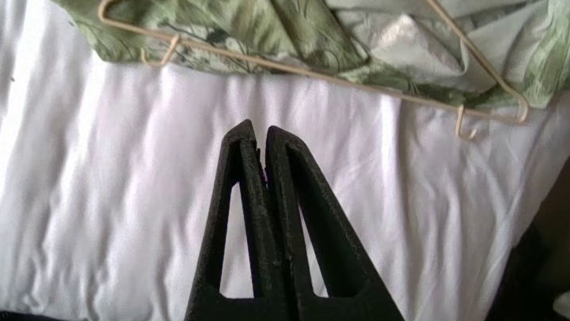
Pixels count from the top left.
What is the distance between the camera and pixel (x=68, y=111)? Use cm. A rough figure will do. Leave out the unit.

45

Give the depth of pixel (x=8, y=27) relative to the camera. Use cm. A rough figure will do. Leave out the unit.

42

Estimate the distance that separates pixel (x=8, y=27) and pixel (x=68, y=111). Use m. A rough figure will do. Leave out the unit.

0.09

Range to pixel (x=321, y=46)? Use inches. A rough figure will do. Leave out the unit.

17

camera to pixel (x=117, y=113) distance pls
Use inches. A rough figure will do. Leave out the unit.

18

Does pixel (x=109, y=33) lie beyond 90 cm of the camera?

Nope

